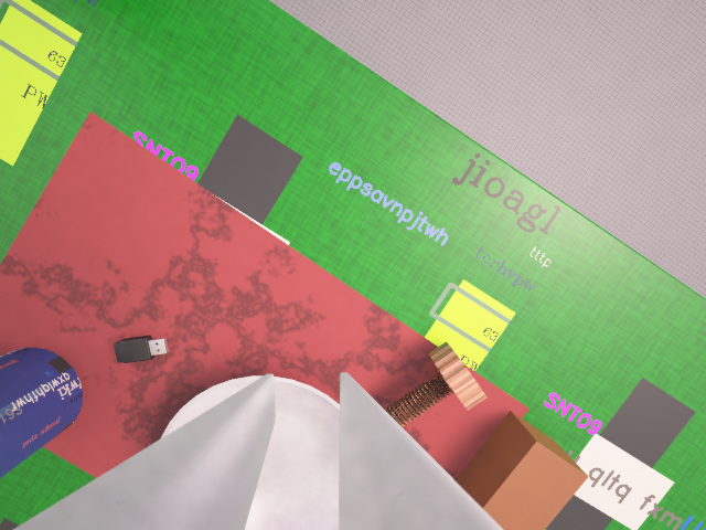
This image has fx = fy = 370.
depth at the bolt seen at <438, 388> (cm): 27
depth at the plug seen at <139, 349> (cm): 29
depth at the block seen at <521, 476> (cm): 27
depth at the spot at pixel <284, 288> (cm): 29
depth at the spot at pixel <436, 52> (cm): 96
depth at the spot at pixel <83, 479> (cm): 31
